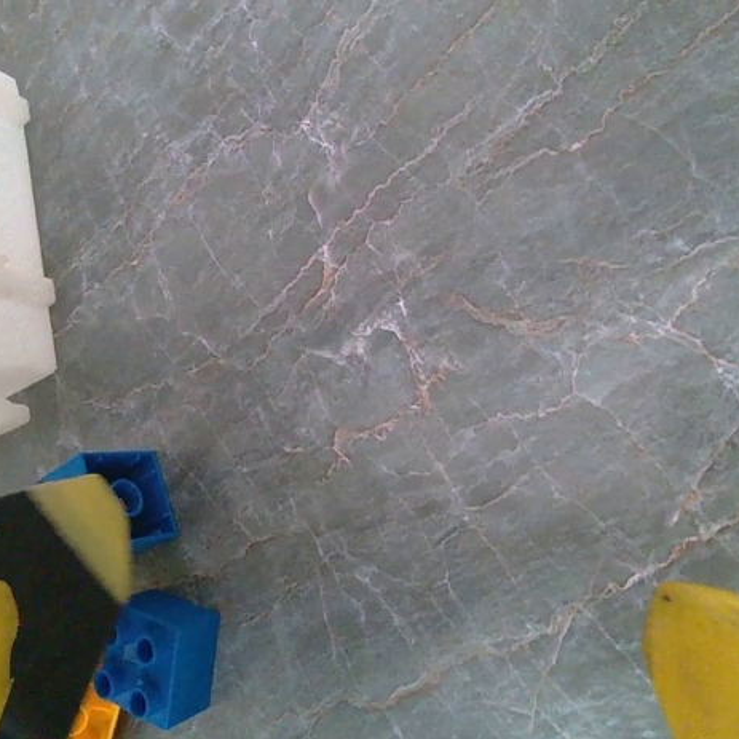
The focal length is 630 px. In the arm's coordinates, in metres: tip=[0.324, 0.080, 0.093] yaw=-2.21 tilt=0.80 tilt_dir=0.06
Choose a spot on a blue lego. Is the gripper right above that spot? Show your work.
Blue lego: at (160, 653)
Spot straight below the gripper: (499, 548)
Error right in the picture ≈ -0.096 m
Error up in the picture ≈ -0.035 m
Picture right, in the arm's axes = (cos(yaw), sin(yaw)) = (cos(-2.21), sin(-2.21)) = (-0.597, -0.803)
Picture up, in the arm's axes = (-sin(yaw), cos(yaw)) = (0.803, -0.597)
Move = error right * picture right + error up * picture up = -0.096 * (-0.597, -0.803) + (-0.035) * (0.803, -0.597) = (0.029, 0.098) m
Target = tip + move = (0.324, 0.080) + (0.029, 0.098) = (0.353, 0.178) m
Distance to move = sqrt(0.029^2 + 0.098^2) = 0.102 m
Lined up (within 0.02 m)? 0.102 >= 0.02, so no
